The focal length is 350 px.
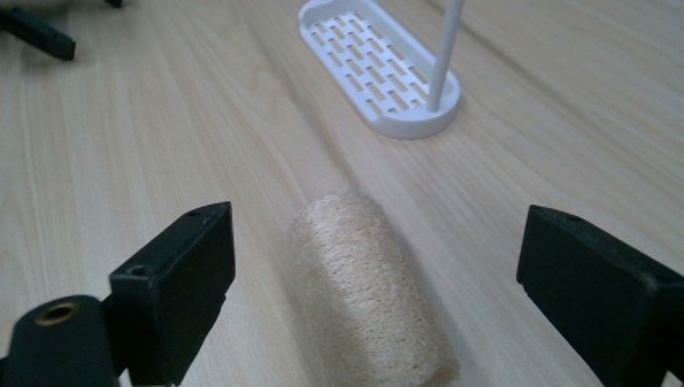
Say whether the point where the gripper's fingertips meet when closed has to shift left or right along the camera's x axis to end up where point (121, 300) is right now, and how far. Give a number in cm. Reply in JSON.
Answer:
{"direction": "left", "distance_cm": 4.6}

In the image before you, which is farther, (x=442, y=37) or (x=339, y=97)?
(x=339, y=97)

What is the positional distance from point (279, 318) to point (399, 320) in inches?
2.83

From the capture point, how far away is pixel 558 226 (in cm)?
7.8

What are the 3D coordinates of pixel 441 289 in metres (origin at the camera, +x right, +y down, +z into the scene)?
(0.049, 0.048, 0.174)

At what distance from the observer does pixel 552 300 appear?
80 millimetres

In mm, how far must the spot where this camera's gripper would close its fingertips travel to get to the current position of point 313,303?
47

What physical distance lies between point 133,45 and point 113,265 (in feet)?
0.687

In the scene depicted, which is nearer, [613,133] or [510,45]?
[613,133]

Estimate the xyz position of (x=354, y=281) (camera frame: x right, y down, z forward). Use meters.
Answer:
(0.005, 0.032, 0.128)

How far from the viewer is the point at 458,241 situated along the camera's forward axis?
187 millimetres

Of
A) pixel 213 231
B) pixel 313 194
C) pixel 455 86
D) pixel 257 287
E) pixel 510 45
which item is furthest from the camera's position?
pixel 510 45

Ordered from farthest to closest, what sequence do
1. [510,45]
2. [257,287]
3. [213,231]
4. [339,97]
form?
1. [510,45]
2. [339,97]
3. [257,287]
4. [213,231]

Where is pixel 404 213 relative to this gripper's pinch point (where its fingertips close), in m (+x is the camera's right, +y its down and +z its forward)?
(0.026, 0.005, 0.086)

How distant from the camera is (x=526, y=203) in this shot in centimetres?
19.8

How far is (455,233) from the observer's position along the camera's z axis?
190mm

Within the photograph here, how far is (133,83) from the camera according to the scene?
0.894ft

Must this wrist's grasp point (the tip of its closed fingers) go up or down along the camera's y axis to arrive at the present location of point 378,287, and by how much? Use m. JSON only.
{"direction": "down", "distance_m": 0.028}

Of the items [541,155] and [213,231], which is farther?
[541,155]

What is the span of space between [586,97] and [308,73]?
0.651 ft

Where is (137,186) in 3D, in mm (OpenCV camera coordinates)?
(-126, -4, 217)

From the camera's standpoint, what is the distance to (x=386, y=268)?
0.132 metres

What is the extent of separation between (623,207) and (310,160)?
0.182 meters

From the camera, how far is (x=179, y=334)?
6.5 cm

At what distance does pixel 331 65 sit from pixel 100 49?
0.675 feet

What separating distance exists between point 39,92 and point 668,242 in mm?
430

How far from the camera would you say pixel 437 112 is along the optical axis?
218 mm
